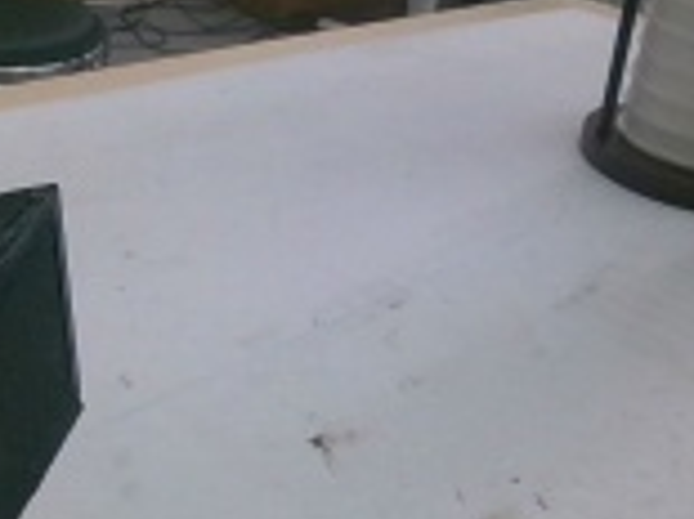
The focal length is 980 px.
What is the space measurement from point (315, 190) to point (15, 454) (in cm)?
31.3

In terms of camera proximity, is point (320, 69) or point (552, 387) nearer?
point (552, 387)

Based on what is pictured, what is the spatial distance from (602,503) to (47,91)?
32.2cm

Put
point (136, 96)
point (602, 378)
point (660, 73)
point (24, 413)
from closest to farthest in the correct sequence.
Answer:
point (24, 413), point (602, 378), point (660, 73), point (136, 96)

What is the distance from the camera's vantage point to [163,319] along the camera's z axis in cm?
30.3

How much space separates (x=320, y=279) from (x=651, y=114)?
19.1cm

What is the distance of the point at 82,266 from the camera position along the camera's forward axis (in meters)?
0.324

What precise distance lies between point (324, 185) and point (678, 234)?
5.77 inches

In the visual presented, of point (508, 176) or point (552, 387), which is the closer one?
point (552, 387)

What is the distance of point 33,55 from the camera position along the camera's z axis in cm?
116.4

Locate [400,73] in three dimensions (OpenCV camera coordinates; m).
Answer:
(0.030, -0.103, 0.537)

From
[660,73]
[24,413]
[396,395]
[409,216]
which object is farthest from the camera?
[660,73]

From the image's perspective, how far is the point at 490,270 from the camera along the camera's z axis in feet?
1.155

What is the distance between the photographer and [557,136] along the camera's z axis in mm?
482

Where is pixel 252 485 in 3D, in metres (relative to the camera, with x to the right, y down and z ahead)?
(-0.023, 0.056, 0.243)

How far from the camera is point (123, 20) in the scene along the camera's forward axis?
2.684 meters

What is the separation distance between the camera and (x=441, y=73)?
54.5 cm

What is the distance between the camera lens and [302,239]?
357mm

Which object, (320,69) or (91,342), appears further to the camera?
(320,69)

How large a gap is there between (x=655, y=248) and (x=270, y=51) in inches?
10.01

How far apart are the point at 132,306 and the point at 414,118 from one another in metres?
0.216

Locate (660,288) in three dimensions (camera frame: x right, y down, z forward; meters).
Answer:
(0.115, 0.010, 0.355)

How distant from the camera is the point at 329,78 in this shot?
51.8cm
